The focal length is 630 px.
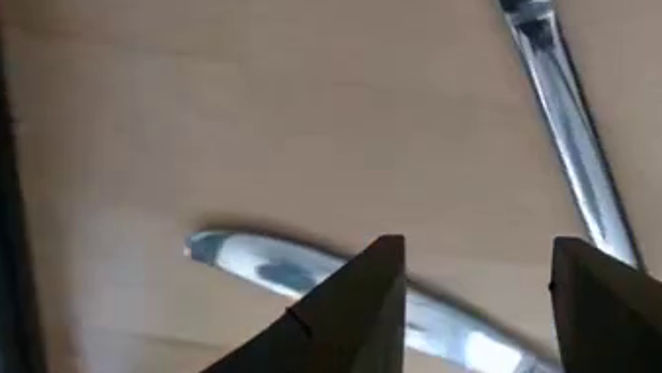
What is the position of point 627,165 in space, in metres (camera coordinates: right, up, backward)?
(0.076, 0.005, -0.154)

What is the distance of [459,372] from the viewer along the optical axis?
19.8cm

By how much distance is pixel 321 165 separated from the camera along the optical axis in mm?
167

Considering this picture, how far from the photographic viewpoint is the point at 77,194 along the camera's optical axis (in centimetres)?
18.2

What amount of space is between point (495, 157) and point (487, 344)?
64mm

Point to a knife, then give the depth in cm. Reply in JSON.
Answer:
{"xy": [541, 10], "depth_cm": 13.7}

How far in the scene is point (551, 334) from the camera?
0.609 ft

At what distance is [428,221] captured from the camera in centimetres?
17.1

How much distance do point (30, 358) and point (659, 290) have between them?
0.629 feet

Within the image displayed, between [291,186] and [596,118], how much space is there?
0.080m

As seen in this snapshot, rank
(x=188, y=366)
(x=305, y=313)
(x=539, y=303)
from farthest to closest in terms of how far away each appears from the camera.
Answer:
(x=188, y=366)
(x=539, y=303)
(x=305, y=313)

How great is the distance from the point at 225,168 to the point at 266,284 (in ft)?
0.126

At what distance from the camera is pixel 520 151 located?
0.513ft

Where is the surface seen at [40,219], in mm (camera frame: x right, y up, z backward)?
(-81, -9, -189)

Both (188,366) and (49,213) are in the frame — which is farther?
(188,366)

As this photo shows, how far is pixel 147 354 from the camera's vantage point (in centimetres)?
21.2

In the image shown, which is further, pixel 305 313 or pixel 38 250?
pixel 38 250

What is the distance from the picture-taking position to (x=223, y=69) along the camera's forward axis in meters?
0.156
